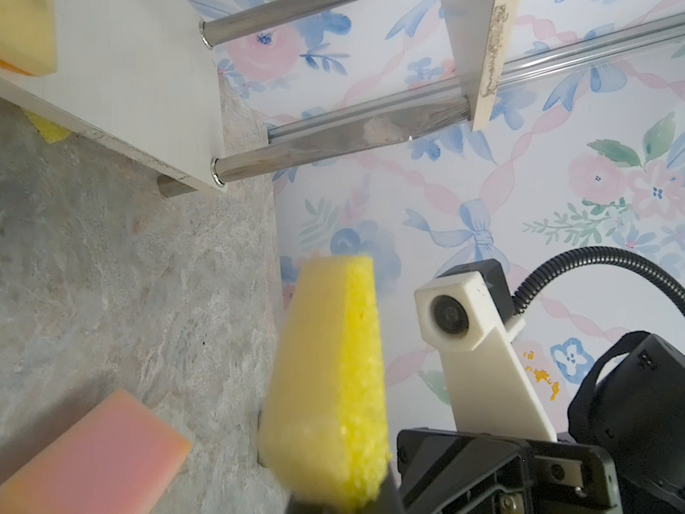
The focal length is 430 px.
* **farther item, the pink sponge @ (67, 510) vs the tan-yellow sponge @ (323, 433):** pink sponge
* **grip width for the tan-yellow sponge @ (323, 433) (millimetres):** 22
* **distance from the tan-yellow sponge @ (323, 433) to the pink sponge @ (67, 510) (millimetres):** 261
